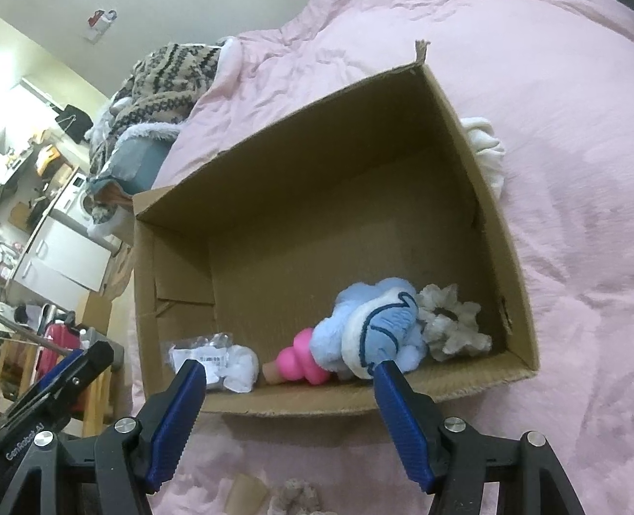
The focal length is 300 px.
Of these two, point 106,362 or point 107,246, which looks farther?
point 107,246

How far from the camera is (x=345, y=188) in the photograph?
274 mm

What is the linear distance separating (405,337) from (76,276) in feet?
9.175

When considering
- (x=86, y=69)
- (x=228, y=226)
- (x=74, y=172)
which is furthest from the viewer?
(x=74, y=172)

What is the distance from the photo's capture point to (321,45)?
0.835 meters

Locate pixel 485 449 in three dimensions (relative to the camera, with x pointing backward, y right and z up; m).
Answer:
(-0.059, 0.047, -0.049)

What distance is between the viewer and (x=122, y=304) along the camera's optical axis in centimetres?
179.4

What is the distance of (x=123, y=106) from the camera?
0.750 metres

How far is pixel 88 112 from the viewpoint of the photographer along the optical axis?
230.5cm

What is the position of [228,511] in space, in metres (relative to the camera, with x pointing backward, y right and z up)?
(-0.193, -0.077, -0.232)

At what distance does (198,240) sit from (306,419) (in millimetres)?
227

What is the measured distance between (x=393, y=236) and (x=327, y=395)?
0.137 meters

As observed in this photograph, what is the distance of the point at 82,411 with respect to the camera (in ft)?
3.471

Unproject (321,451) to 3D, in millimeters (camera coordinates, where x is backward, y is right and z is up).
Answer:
(-202, 6, -152)

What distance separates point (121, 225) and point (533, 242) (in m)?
0.988

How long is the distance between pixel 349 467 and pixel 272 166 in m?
0.244

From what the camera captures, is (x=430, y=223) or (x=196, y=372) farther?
(x=430, y=223)

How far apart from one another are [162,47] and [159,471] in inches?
50.67

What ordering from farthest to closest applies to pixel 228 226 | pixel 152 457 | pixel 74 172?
pixel 74 172
pixel 228 226
pixel 152 457

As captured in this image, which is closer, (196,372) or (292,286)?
(196,372)

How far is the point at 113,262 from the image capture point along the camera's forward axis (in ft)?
7.763

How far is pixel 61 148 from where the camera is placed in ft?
6.847

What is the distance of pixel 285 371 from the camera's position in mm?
226
